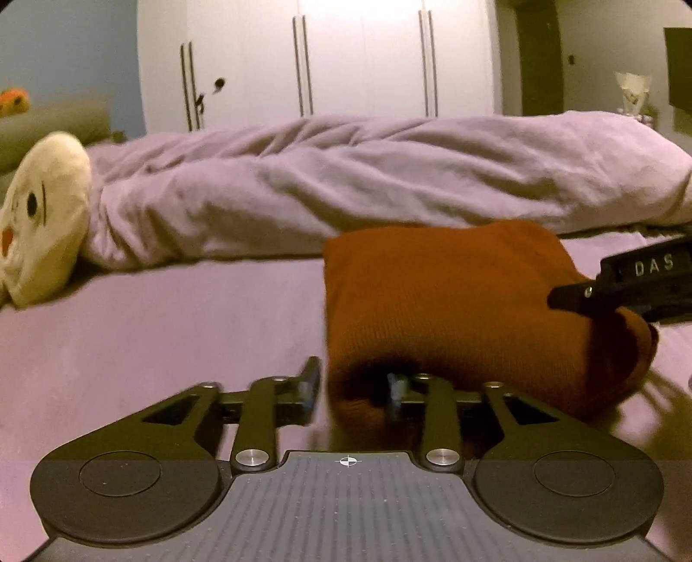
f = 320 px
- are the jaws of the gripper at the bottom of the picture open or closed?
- open, with a gap between them
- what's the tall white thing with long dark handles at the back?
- it looks like a wardrobe or a set of closet doors.
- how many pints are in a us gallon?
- 8 pints
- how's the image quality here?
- it's a bit soft and grainy, with fairly dim indoor light.
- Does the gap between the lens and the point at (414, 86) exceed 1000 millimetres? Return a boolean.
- true
